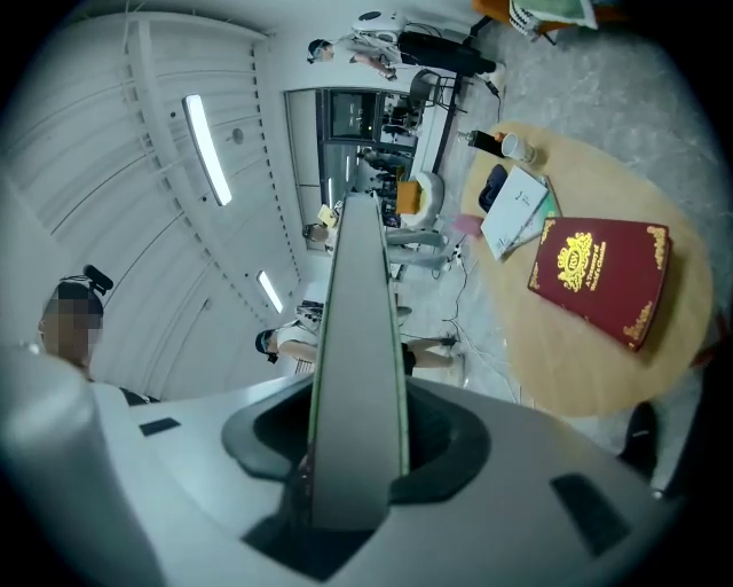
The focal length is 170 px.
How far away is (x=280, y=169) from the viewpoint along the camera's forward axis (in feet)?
8.791

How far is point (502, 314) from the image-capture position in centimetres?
43.3

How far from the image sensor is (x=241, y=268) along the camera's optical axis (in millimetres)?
2547

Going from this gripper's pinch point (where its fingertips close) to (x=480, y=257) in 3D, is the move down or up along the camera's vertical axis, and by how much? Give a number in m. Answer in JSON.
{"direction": "up", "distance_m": 0.199}

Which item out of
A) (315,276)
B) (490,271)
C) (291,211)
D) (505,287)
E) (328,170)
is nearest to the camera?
(505,287)

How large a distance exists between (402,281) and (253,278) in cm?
323.7

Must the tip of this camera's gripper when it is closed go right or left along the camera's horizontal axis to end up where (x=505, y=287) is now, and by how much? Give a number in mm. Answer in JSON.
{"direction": "right", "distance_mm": 457}

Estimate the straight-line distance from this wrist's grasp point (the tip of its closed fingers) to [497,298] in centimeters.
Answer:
57.8

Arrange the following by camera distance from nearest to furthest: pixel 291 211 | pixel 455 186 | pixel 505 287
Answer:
pixel 505 287 → pixel 455 186 → pixel 291 211

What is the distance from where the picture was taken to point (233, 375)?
8.284 ft

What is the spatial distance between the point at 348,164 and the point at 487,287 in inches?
127.07

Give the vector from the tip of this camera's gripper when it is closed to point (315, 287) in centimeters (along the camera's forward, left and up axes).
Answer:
(502.8, 126.7, 29.1)

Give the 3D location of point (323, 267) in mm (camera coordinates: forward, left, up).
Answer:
(4768, 960, 768)

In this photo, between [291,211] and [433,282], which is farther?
[291,211]

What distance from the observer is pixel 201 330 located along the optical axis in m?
1.845

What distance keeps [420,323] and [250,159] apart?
369.4 cm

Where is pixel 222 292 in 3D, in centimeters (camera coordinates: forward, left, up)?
(221.6, 202.1, 3.3)

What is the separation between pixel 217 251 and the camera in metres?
1.917

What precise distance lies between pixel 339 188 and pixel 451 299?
3116 mm

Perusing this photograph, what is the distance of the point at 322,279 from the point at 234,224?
121.49 inches

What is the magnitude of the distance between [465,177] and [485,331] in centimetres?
163.9

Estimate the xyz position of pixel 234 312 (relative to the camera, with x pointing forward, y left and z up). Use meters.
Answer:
(2.522, 2.051, -0.287)

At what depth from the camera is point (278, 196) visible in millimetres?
3127

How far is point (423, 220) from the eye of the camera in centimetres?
238.4

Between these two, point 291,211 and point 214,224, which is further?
point 291,211

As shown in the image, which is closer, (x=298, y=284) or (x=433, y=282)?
(x=433, y=282)

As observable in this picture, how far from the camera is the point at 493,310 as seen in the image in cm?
100.9
